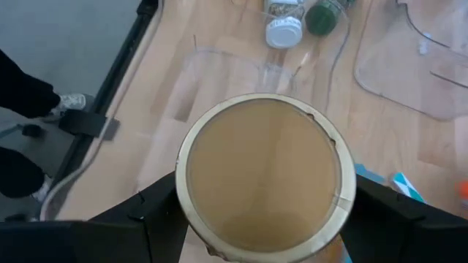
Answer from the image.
Relative to the camera, the tan round can sits at a depth of 3 inches.
To be aimed dead at the tan round can, I should move in my camera view up.
